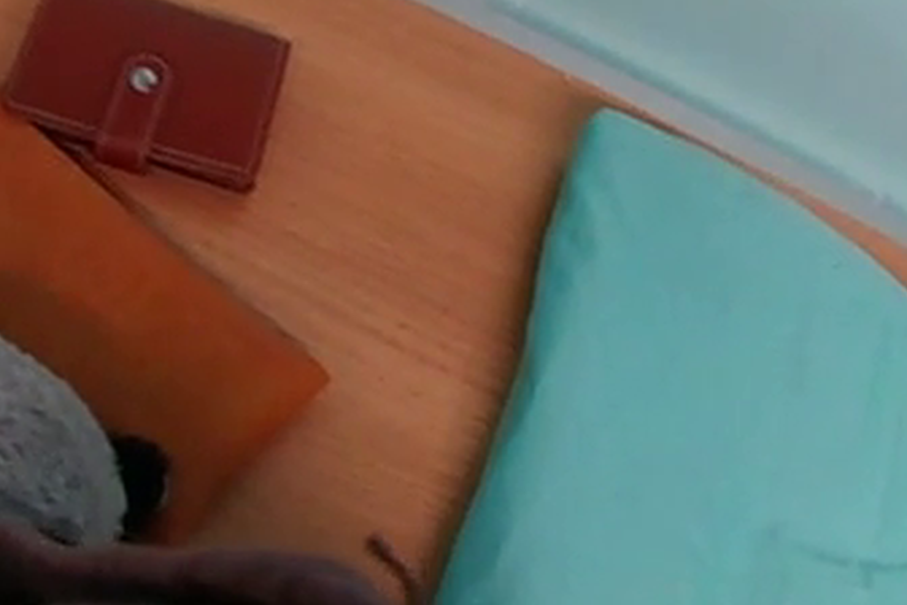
Hit the brown wallet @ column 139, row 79 from its right side, as seen in the image: would it move toward the picture's middle? no
If someone blew on the brown wallet from the side facing the middle of the photo, which way would it drift in the image, left or right? left
